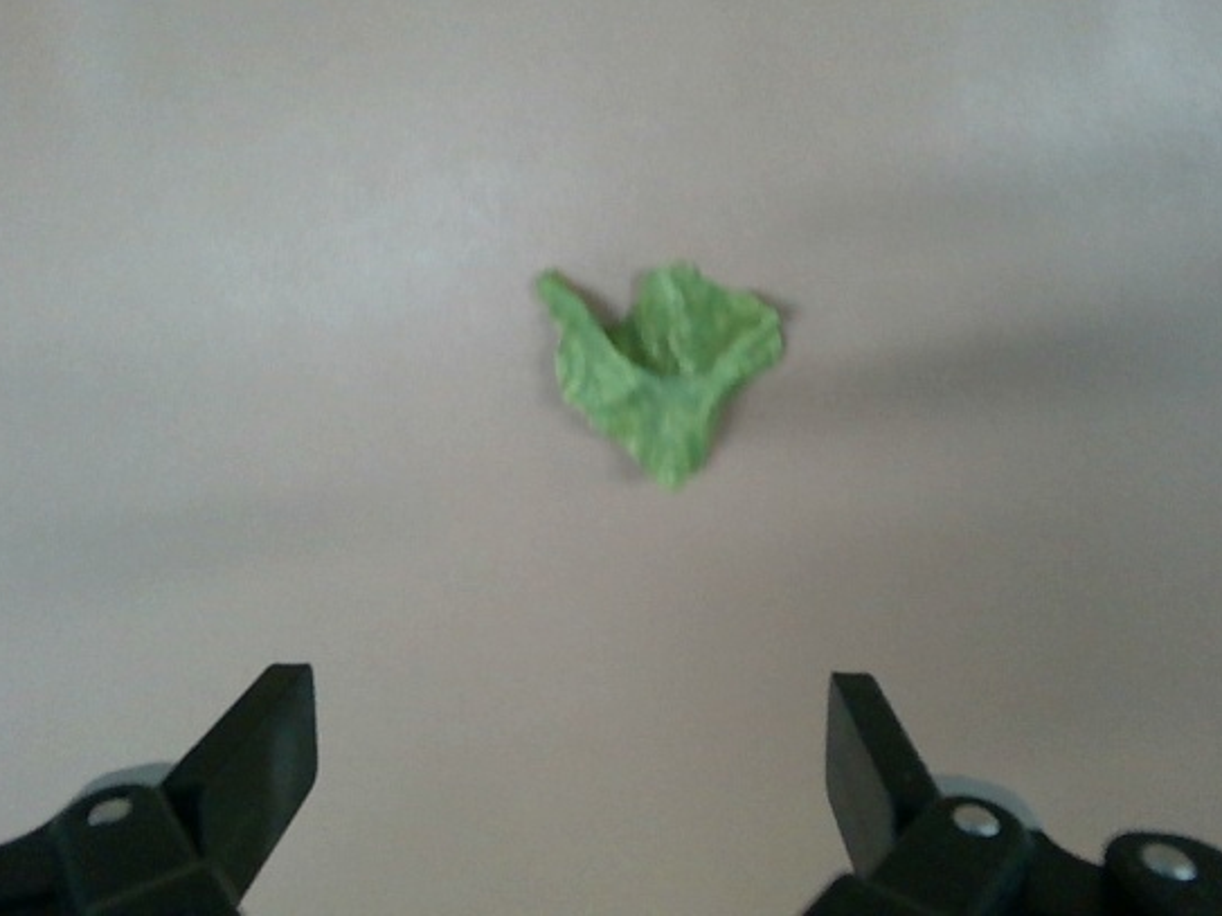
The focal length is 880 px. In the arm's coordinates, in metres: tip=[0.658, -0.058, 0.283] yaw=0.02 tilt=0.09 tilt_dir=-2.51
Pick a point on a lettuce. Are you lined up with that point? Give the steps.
Lettuce: pixel (662, 367)
Going straight down, the gripper lands at: (647, 435)
Error right in the picture ≈ 0.009 m
Error up in the picture ≈ 0.033 m
Picture right, in the arm's axes = (cos(yaw), sin(yaw)) = (cos(0.02), sin(0.02)) = (1.000, 0.020)
Picture up, in the arm's axes = (-sin(yaw), cos(yaw)) = (-0.020, 1.000)
Move = error right × picture right + error up × picture up = 0.009 × (1.000, 0.020) + 0.033 × (-0.020, 1.000) = (0.008, 0.033) m
Target = tip + move = (0.658, -0.058) + (0.008, 0.033) = (0.666, -0.025) m
Distance to move = √(0.008² + 0.033²) = 0.034 m
Lined up (within 0.02 m)? 0.034 ≥ 0.02, so no
